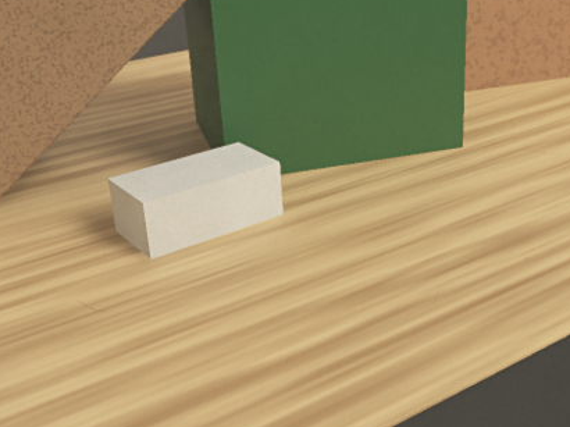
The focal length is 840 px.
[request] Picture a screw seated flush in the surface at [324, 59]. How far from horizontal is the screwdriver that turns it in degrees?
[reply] 0°
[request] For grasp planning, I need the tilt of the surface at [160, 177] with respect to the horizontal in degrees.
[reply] 0°
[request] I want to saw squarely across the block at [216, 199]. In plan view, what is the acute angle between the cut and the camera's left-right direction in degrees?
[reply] 57°
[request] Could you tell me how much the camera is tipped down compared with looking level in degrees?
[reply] 25°
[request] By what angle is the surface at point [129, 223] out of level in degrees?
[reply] 90°
